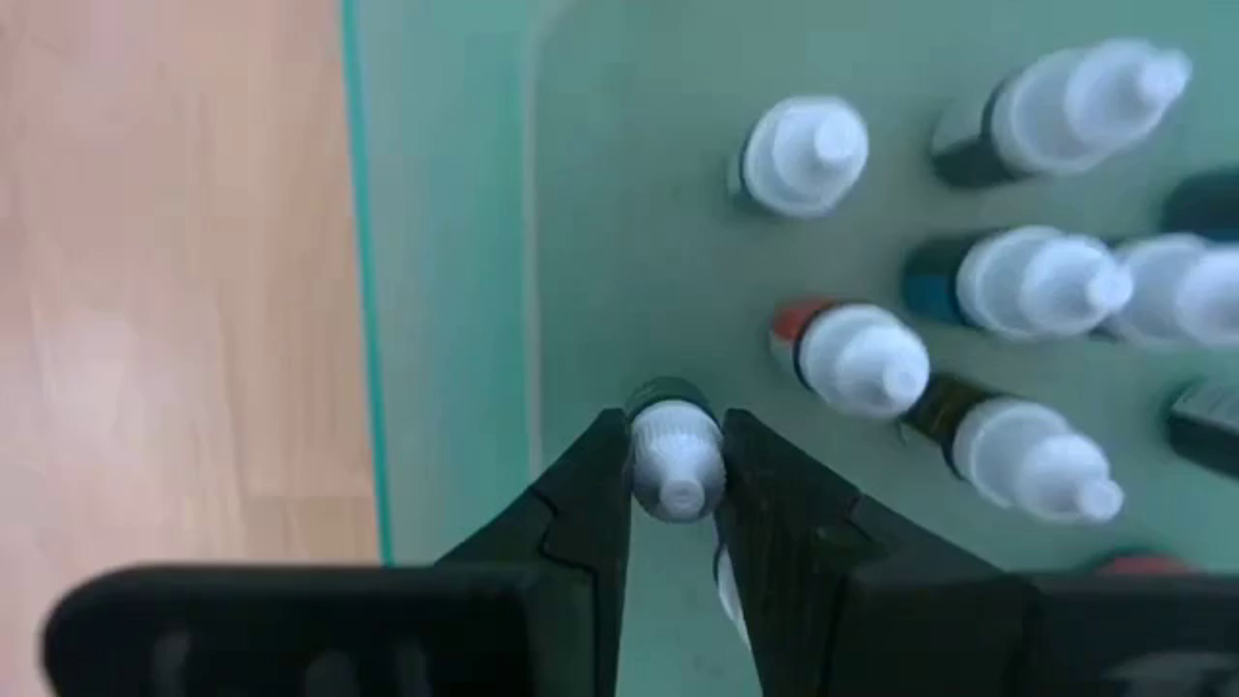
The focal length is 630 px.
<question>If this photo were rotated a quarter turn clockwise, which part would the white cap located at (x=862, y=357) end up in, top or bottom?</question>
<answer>bottom</answer>
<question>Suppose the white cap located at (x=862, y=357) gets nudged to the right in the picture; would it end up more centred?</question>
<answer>no</answer>
